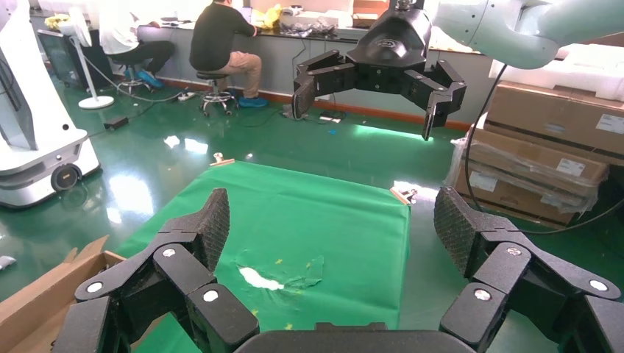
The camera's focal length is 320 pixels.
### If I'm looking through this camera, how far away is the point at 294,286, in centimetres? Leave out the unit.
62.7

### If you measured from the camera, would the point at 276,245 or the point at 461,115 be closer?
point at 276,245

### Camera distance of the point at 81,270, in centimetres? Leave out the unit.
58.4

